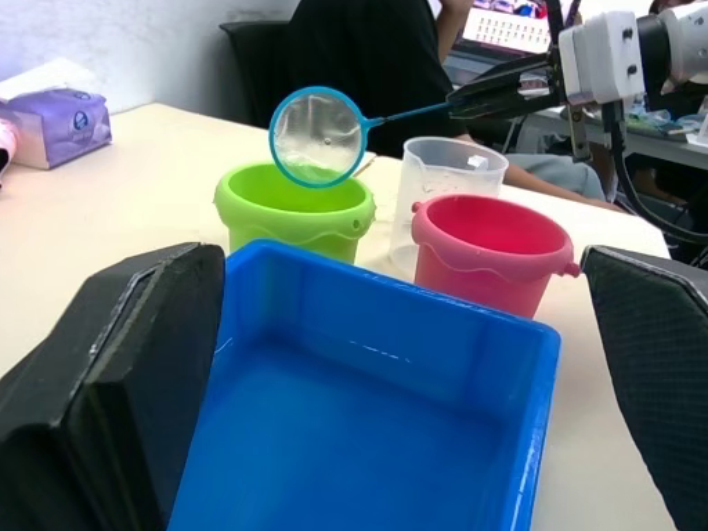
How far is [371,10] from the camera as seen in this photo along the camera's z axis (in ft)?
2.992

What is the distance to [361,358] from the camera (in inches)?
13.62

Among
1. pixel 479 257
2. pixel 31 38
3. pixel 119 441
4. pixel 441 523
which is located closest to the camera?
pixel 119 441

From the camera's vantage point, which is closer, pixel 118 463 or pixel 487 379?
pixel 118 463

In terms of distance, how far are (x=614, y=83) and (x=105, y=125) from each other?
64.0 centimetres

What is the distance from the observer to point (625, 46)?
30.7 centimetres

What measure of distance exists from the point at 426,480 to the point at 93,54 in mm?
780

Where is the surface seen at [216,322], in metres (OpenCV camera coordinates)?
(-0.024, 0.010, 0.095)

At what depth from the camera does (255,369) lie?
0.345 meters

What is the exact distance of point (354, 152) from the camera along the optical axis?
40.8 centimetres

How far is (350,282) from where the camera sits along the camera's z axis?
0.328m

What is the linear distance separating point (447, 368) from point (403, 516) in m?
0.096

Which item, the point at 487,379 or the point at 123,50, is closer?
the point at 487,379

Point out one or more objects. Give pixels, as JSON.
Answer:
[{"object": "clear cup", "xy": [448, 188]}]

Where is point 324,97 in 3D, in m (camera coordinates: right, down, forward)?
(-0.022, -0.121, 0.394)

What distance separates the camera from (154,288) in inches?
2.80

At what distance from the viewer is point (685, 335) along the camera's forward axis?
0.220ft

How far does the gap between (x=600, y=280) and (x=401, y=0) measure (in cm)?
93.0
